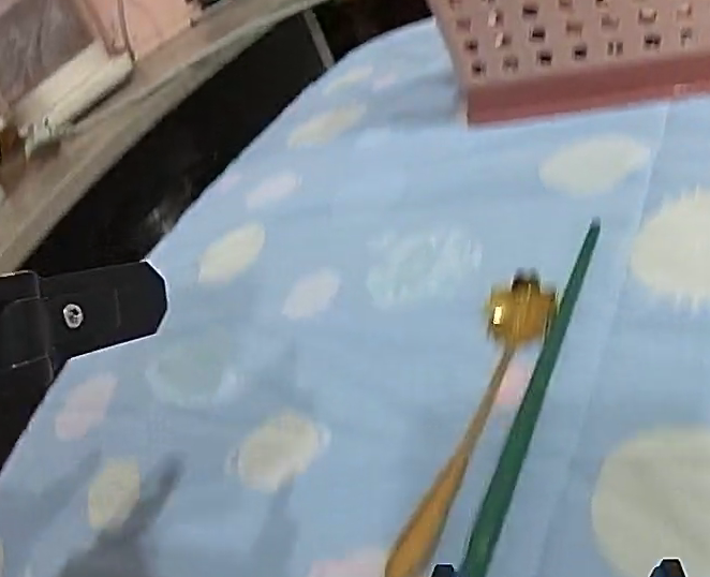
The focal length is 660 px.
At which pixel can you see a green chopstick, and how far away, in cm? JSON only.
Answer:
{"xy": [519, 452], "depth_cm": 18.9}

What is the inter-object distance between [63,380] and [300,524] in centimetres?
23.9

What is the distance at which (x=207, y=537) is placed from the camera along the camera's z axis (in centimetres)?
22.6

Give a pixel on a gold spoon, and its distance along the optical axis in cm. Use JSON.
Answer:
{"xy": [467, 440], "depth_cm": 20.4}

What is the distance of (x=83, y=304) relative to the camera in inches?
5.81

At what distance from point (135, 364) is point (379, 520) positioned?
0.198 meters

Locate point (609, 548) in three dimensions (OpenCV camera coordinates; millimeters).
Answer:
(65, 67, 153)

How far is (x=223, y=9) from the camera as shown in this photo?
0.784 metres

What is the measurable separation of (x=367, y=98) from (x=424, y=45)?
0.318 feet

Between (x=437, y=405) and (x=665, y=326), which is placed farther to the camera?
(x=437, y=405)

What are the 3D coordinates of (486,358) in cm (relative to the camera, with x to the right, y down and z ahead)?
(4.6, 2.4, 22.7)

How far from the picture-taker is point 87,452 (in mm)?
309

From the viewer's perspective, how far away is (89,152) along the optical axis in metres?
0.489

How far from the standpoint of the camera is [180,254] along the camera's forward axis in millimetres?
421

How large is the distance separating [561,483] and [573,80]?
0.236 metres

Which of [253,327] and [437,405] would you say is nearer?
[437,405]

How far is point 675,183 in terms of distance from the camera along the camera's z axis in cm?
25.2

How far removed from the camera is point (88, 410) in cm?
33.8

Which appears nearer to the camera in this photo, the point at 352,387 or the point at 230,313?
the point at 352,387
